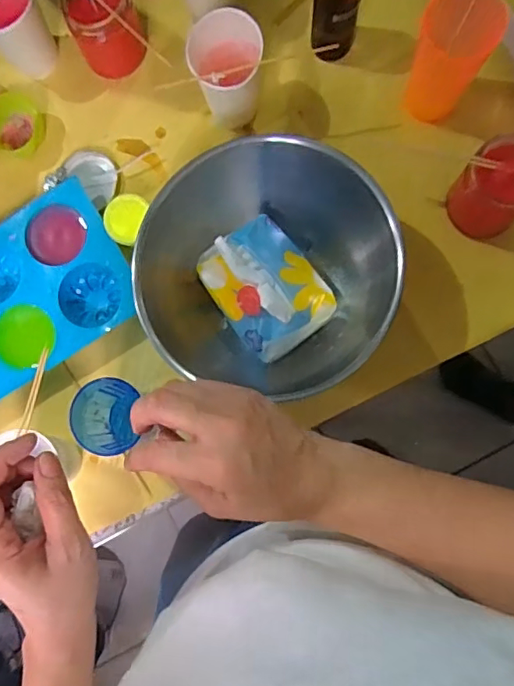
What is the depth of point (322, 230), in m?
0.472
